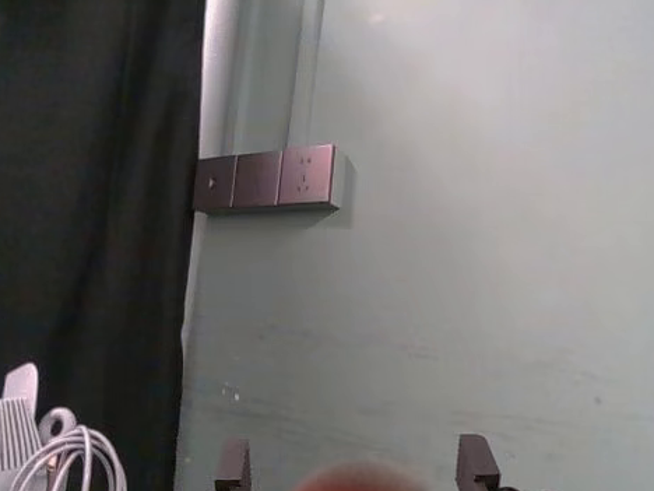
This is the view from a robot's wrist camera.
Depth of the spot at <401, 7> from the viewer (cm)? Round it. 80 centimeters.
Along the viewing direction, how far away is the spot at <386, 105> (cm)? Round it. 78 centimeters.
Which is the far one, the spot at <106, 125> or the spot at <584, 211>? The spot at <106, 125>.
